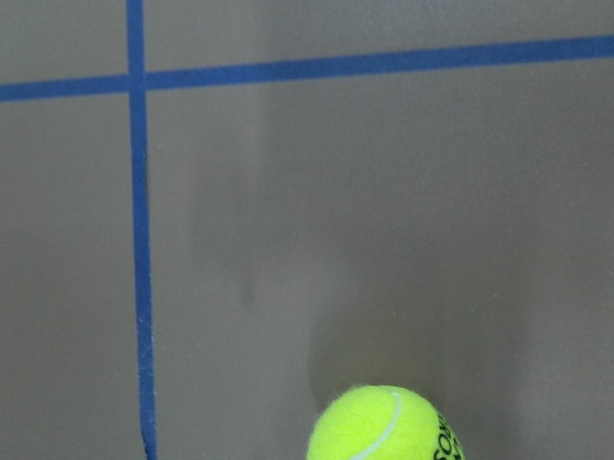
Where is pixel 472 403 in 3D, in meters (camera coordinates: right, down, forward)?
(0.084, 0.090, 0.226)

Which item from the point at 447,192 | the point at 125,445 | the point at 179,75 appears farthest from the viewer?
the point at 125,445

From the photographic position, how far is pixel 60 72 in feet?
0.835

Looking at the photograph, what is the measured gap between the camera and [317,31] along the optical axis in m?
0.227

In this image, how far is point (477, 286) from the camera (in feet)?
0.727

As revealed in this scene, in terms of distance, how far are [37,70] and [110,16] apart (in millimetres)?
55

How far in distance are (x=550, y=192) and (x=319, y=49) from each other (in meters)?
0.134

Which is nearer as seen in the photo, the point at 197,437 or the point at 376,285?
the point at 376,285

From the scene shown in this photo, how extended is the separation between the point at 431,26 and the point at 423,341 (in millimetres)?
158

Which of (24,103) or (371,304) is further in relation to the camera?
(24,103)

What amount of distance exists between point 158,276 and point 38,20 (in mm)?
164

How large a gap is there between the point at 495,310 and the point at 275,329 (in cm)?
11.4

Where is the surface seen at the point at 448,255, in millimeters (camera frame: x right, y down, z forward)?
(71, 14, 223)

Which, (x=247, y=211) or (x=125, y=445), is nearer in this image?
(x=247, y=211)

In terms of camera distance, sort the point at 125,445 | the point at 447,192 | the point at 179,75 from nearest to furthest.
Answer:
1. the point at 447,192
2. the point at 179,75
3. the point at 125,445

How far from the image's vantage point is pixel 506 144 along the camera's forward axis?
21.4cm

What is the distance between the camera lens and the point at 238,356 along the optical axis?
24.8 centimetres

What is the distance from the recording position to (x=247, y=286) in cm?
24.4

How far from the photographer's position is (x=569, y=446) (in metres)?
0.219

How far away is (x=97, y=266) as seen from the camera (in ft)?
0.852

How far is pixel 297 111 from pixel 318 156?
0.026m

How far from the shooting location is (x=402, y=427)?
0.598ft

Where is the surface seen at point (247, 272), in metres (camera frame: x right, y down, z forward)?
(-0.033, 0.024, 0.243)
